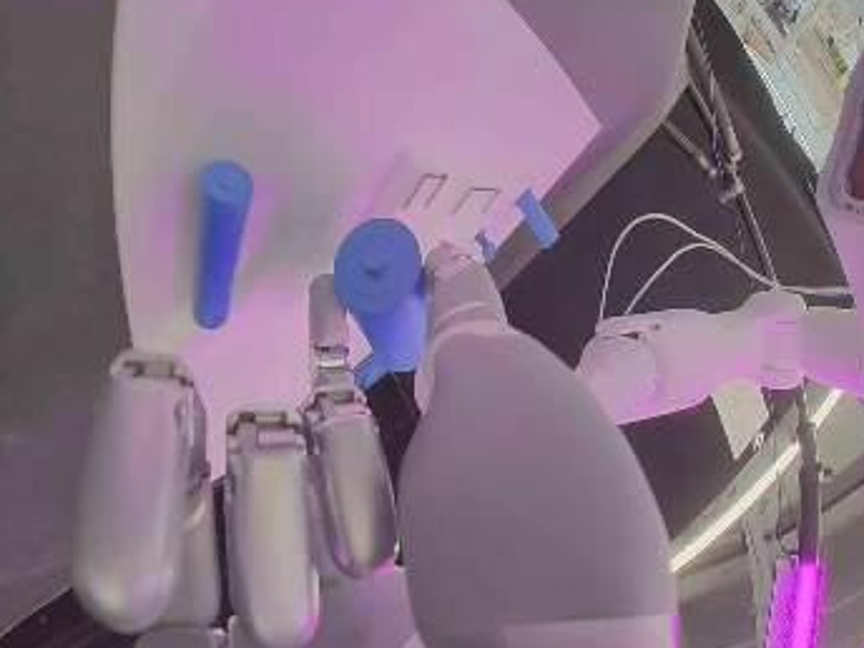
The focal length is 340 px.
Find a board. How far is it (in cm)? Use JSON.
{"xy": [312, 1], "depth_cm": 6.0}
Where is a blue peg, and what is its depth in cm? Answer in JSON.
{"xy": [219, 242], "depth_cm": 8.3}
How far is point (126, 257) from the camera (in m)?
0.079
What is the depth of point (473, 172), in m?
0.183
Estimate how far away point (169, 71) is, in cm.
5.2
